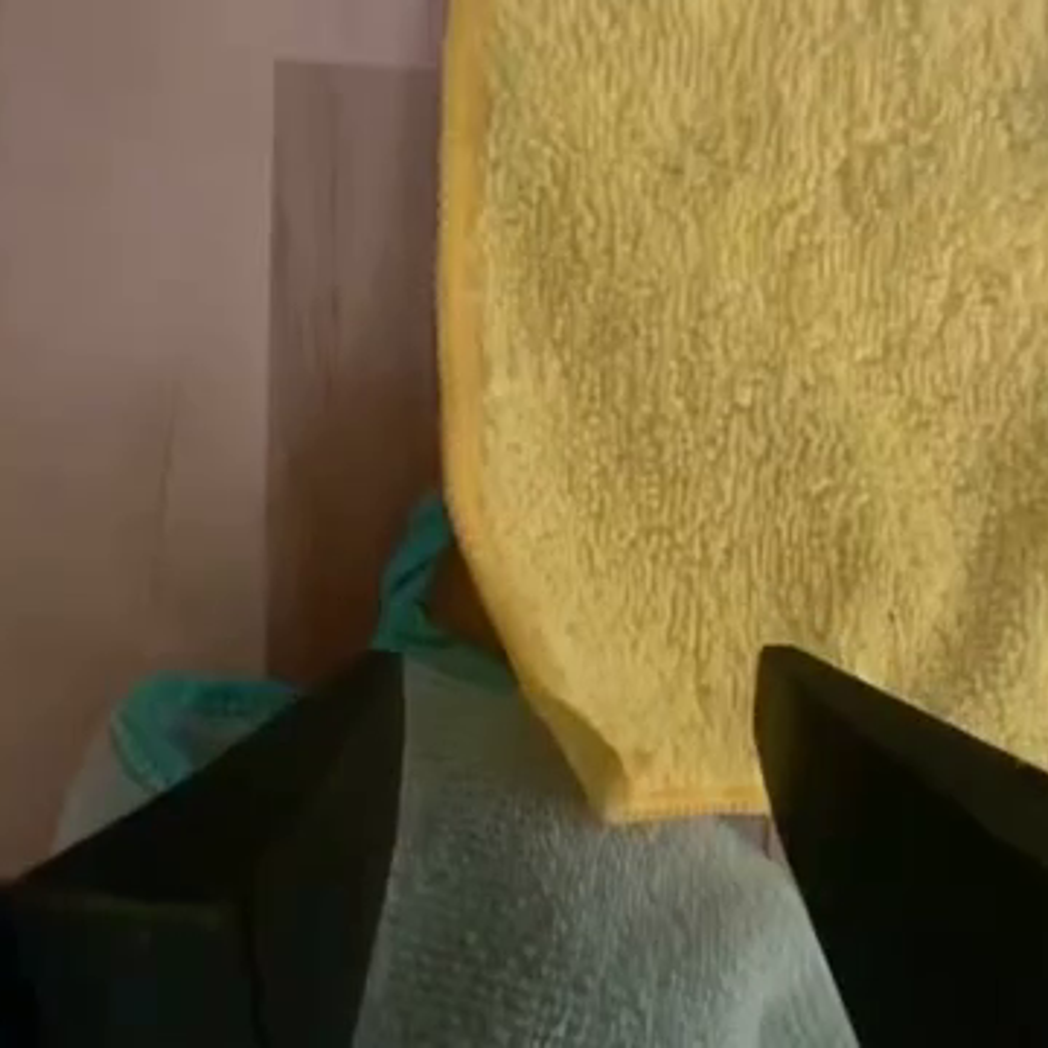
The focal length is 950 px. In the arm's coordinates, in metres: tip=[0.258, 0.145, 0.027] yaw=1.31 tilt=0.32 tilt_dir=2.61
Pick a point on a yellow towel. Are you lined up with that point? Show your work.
Yellow towel: pixel (927, 286)
Spot straight below the gripper: (547, 640)
Error right in the image ≈ 0.062 m
Error up in the image ≈ 0.055 m
Image right, in the arm's axes = (cos(yaw), sin(yaw)) = (cos(1.31), sin(1.31)) = (0.258, 0.966)
Image up, in the arm's axes = (-sin(yaw), cos(yaw)) = (-0.966, 0.258)
Move = error right * image right + error up * image up = 0.062 * (0.258, 0.966) + 0.055 * (-0.966, 0.258) = (-0.037, 0.074) m
Target = tip + move = (0.258, 0.145) + (-0.037, 0.074) = (0.221, 0.219) m
Length of the move = sqrt((-0.037)^2 + 0.074^2) = 0.083 m
Lined up (within 0.02 m)? 0.083 >= 0.02, so no
